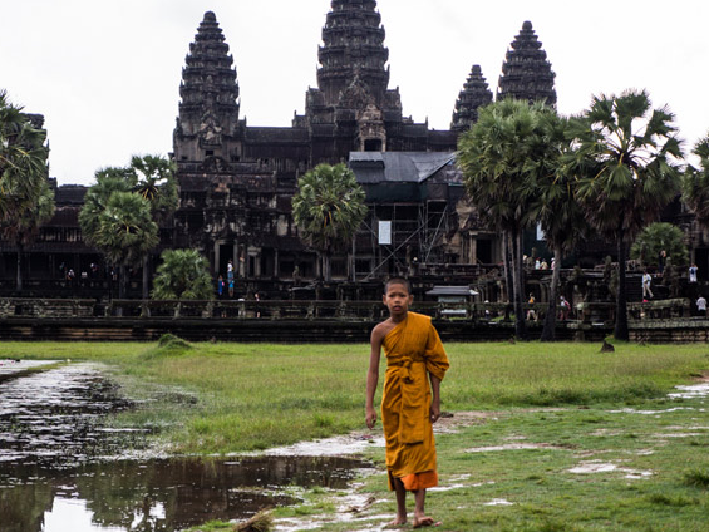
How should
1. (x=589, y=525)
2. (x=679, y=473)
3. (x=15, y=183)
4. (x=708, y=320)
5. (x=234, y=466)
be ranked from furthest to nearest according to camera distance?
(x=708, y=320) → (x=15, y=183) → (x=234, y=466) → (x=679, y=473) → (x=589, y=525)

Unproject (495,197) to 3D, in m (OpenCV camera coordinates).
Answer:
(5.19, -2.53, 42.27)

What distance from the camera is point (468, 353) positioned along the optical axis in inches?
1296

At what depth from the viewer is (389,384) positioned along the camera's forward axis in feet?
27.5

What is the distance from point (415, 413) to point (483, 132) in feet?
119

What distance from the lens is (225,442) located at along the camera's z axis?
525 inches

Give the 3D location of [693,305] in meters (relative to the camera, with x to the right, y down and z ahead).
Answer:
(14.83, 1.73, 50.35)

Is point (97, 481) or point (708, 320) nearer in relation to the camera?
point (97, 481)

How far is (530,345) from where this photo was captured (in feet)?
123

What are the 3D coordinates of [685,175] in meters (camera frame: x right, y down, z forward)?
(13.88, -3.81, 48.16)

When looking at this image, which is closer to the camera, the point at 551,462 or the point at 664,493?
the point at 664,493

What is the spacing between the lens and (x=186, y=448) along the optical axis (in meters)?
13.0

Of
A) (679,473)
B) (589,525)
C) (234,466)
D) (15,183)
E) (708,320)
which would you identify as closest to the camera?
(589,525)

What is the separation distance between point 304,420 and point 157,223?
59111 mm

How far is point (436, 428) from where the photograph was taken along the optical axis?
574 inches

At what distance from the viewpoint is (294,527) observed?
846 cm

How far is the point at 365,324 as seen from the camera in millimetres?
44510

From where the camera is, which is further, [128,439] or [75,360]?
[75,360]

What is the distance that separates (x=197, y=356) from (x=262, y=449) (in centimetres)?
1851

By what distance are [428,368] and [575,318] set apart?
1729 inches

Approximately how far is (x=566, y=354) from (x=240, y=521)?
75.9 feet

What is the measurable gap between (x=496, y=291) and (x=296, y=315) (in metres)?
16.7

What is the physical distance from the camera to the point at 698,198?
47548 millimetres
